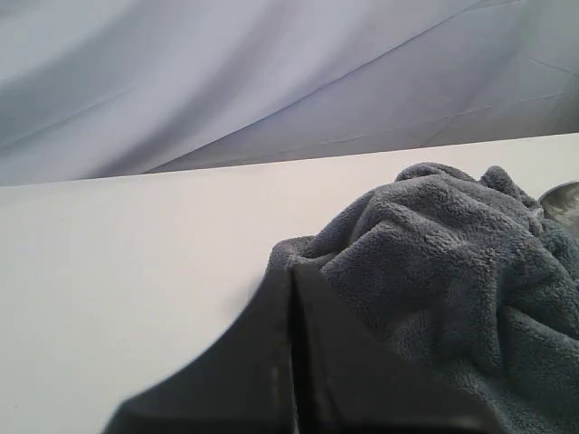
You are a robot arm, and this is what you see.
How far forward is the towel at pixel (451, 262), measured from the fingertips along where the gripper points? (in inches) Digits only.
6.8
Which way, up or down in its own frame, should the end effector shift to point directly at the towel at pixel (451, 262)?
down
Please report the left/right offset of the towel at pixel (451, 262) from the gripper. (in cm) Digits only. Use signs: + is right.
11.2
